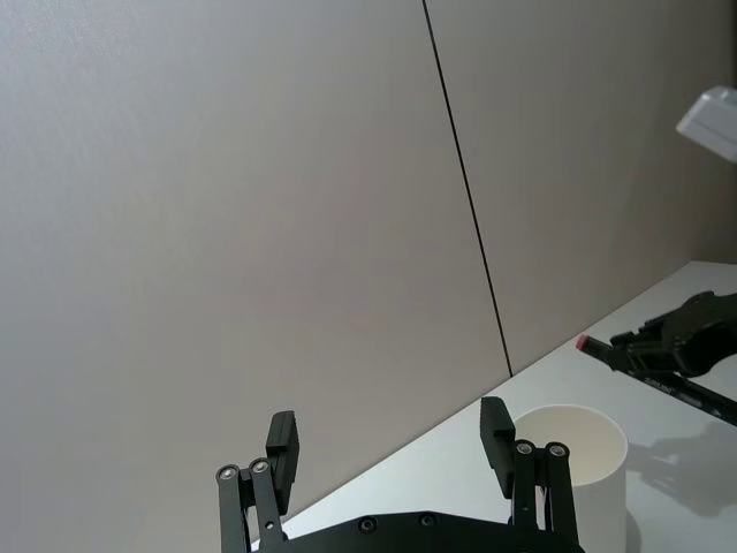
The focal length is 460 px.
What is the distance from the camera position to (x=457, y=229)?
1.814 feet

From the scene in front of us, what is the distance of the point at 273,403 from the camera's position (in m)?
0.473

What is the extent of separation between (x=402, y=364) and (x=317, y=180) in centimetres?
23.8

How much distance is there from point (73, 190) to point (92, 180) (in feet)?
0.055

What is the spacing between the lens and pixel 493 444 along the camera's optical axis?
0.544 ft

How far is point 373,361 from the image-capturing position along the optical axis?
1.717ft

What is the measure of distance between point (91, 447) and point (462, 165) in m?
0.478

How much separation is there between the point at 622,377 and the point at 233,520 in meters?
0.551

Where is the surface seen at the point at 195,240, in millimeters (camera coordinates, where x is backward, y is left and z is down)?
(-414, 160, -28)

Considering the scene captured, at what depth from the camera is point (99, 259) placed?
38.0cm

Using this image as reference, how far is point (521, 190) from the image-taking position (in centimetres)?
59.0

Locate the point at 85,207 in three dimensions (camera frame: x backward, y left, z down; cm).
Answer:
(-37.0, 23.4, -5.1)

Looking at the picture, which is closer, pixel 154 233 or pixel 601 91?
pixel 154 233

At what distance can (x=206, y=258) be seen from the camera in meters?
0.422

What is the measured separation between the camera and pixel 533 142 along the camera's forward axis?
0.586 m

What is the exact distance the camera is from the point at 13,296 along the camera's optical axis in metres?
0.355

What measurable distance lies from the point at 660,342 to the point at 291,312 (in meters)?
0.323

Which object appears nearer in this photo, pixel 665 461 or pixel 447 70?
pixel 665 461

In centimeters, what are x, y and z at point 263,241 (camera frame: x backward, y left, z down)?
(-44.4, 10.5, -2.8)

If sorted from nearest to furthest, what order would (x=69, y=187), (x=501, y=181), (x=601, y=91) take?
(x=69, y=187)
(x=501, y=181)
(x=601, y=91)

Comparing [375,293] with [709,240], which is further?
[709,240]

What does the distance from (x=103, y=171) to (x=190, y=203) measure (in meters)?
0.072

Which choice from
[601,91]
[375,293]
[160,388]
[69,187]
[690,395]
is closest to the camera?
[690,395]
